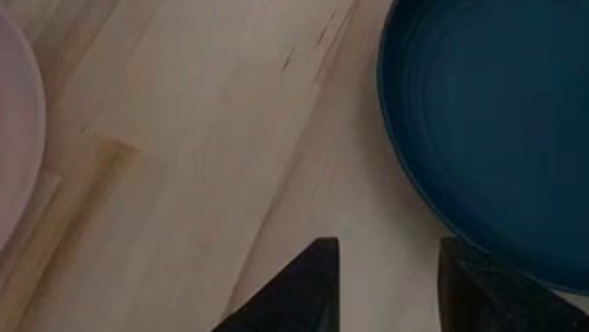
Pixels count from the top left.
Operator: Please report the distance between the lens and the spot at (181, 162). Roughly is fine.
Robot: Roughly 29 cm.
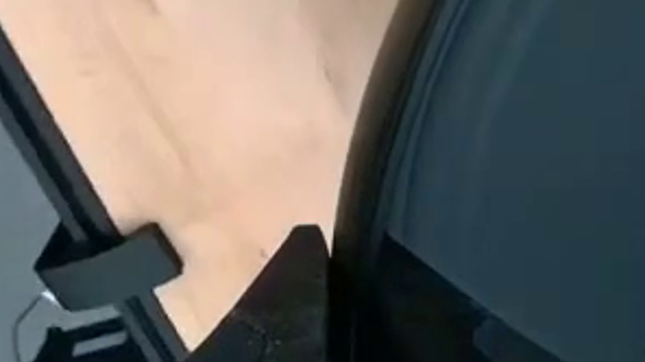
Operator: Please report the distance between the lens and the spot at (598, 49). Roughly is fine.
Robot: Roughly 13 cm.
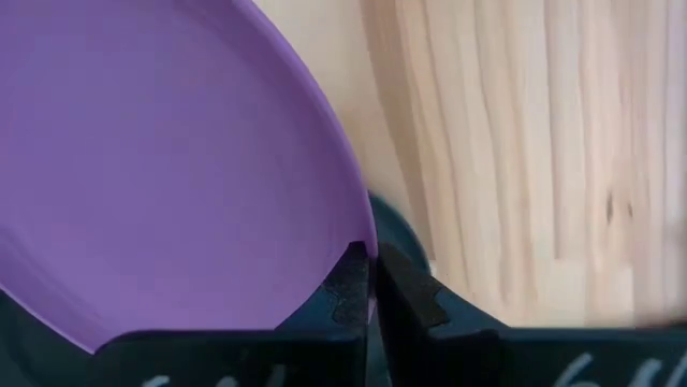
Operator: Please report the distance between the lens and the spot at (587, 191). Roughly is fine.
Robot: Roughly 31 cm.
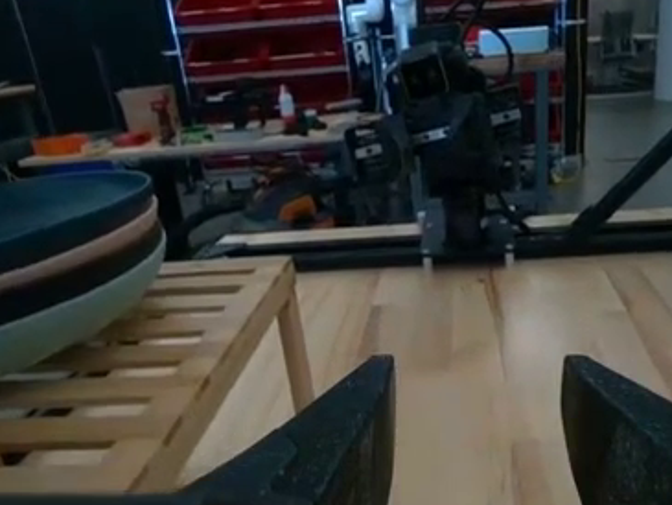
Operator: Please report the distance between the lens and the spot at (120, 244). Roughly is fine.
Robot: Roughly 27 cm.
